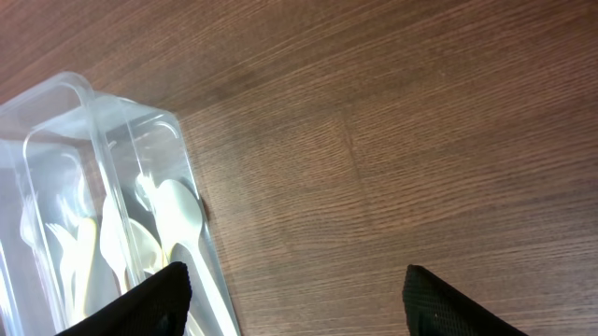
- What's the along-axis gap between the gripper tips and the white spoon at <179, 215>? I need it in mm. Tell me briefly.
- 162 mm in the pointing direction.
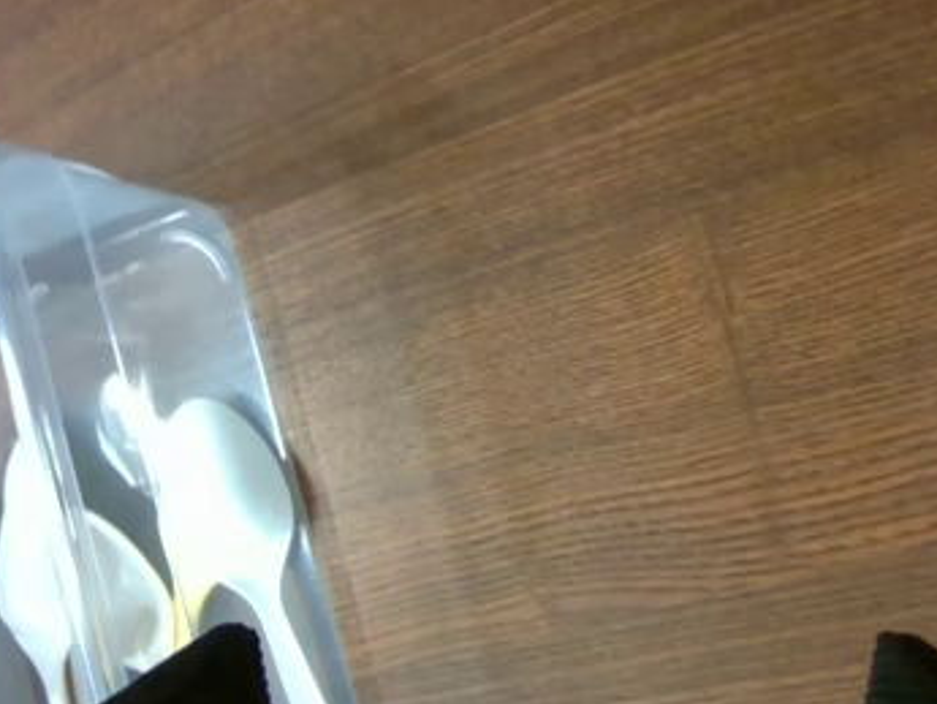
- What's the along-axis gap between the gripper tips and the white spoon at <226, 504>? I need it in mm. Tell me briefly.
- 161 mm in the pointing direction.
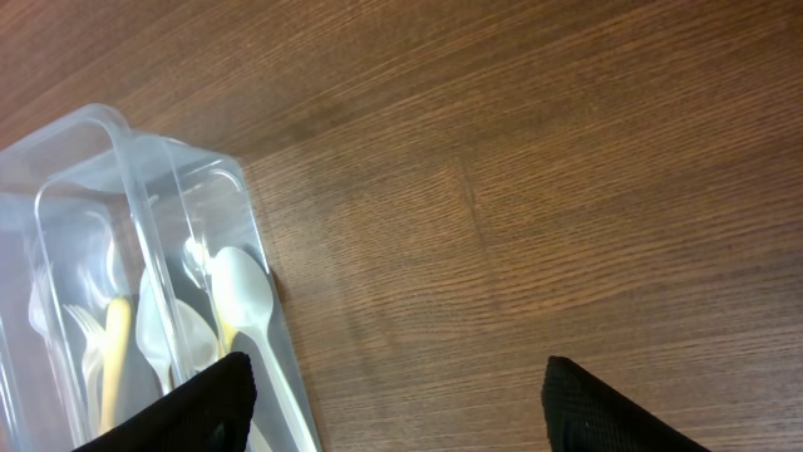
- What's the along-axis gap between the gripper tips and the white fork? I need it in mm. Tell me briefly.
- 199 mm in the pointing direction.
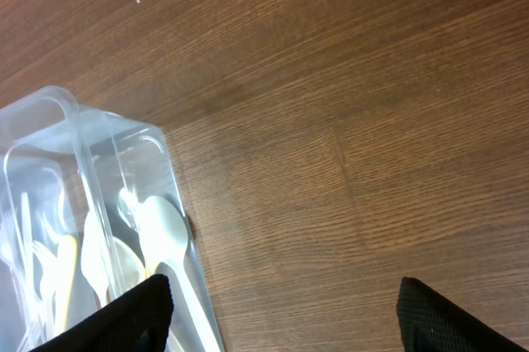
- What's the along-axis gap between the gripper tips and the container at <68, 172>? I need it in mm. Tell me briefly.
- 226 mm in the pointing direction.
